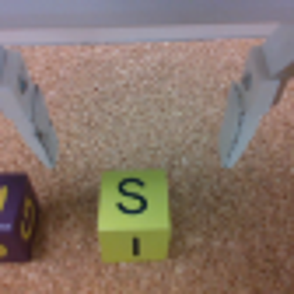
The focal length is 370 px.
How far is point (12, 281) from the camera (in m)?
0.190
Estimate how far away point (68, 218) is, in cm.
21.3
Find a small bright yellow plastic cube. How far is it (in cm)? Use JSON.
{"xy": [134, 218], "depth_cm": 17.4}
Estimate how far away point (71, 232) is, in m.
0.207
